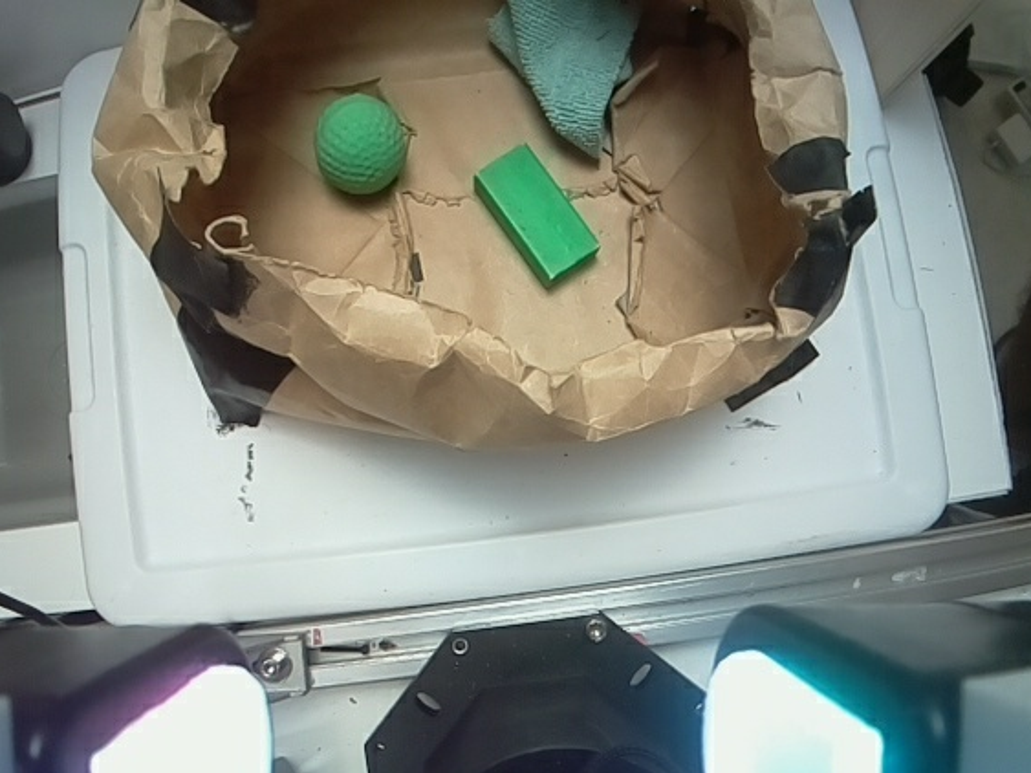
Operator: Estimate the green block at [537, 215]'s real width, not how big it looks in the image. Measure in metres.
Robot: 0.033
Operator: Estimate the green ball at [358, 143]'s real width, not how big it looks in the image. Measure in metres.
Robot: 0.042
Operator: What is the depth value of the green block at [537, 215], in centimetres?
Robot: 27.4
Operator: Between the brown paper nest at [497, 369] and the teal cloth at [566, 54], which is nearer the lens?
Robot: brown paper nest
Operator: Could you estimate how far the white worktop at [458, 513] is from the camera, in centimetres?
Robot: 27.9
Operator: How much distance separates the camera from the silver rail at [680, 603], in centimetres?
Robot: 27.3
